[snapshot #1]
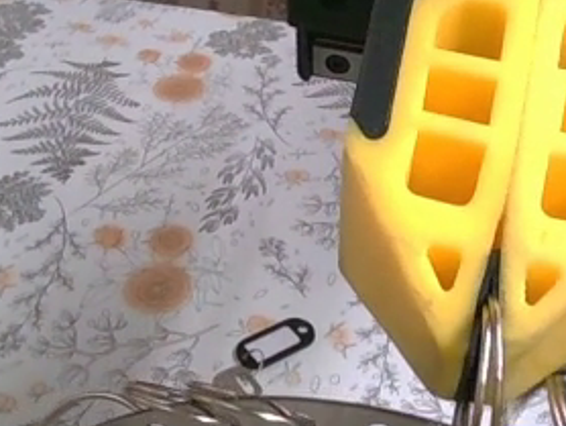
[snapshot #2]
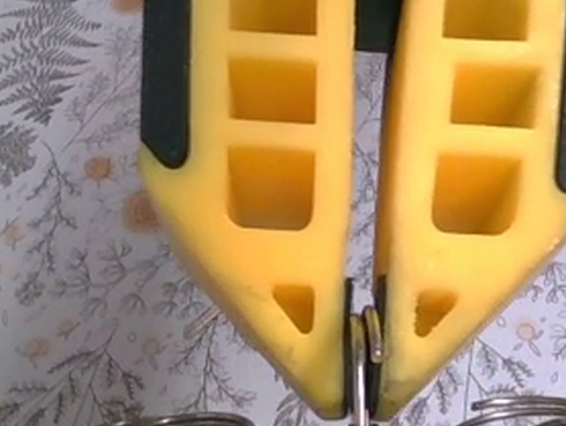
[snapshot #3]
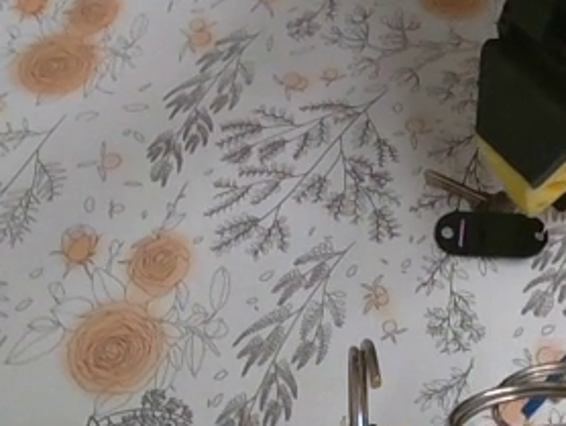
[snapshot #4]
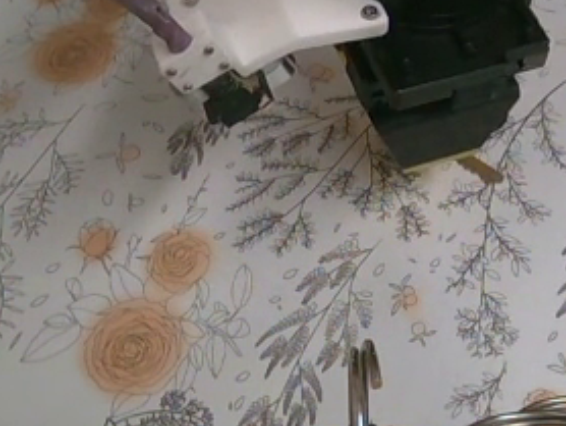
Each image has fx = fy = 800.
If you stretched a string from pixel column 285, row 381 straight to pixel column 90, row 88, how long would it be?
18.7 centimetres.
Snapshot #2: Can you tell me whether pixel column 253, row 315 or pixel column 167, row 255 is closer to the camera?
Pixel column 253, row 315.
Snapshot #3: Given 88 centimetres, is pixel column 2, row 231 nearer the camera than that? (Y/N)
Y.
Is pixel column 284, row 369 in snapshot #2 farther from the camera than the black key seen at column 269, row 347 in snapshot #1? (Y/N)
N.
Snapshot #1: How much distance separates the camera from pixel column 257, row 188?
55.6 centimetres.
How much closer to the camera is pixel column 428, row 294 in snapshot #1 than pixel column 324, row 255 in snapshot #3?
24.2 centimetres.
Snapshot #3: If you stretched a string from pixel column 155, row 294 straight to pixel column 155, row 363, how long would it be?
3.2 centimetres.
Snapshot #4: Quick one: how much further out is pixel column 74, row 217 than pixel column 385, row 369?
5.4 centimetres.
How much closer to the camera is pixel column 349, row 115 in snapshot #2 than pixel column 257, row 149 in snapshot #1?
49.2 centimetres.
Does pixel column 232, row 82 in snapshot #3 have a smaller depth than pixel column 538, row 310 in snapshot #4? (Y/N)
N.
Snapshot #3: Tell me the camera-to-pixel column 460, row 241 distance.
34.2 centimetres.
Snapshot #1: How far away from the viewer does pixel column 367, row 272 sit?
12.3 centimetres.
